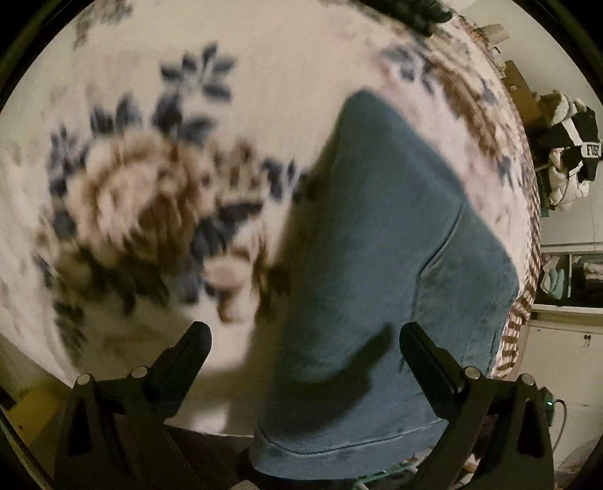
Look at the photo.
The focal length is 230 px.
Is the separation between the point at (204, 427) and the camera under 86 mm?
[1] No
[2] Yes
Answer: [1] No
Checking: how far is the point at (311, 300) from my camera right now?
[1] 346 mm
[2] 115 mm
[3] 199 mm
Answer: [2] 115 mm
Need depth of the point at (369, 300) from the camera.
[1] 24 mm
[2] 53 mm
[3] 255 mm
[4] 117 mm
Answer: [4] 117 mm
